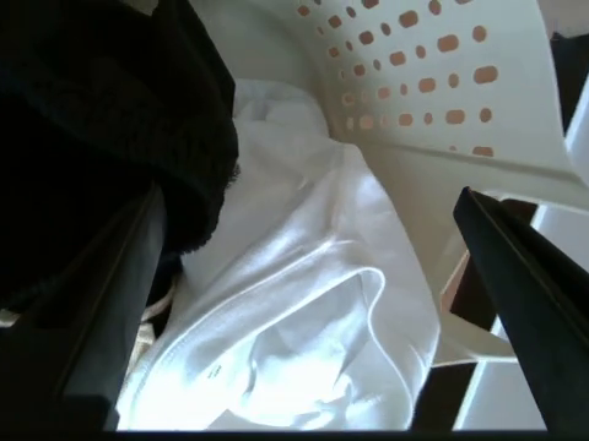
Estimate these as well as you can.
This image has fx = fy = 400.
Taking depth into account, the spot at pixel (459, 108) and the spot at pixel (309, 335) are 26.5cm apart.
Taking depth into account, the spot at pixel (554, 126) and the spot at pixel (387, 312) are 20.2cm apart.
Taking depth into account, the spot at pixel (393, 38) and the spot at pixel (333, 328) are 31.1cm apart.
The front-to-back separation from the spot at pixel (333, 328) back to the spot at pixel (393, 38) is 16.3cm.
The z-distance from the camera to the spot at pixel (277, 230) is 23.0cm.
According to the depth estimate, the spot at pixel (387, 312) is 25.6cm from the camera.
